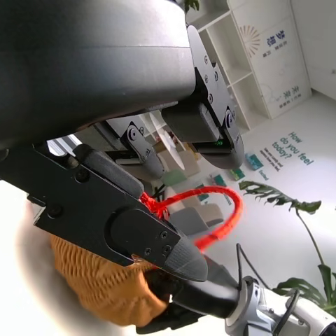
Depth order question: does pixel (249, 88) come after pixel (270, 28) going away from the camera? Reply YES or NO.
YES
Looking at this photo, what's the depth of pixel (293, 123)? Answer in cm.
382 cm
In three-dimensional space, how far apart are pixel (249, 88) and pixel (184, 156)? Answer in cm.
148 cm
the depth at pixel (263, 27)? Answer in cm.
340 cm
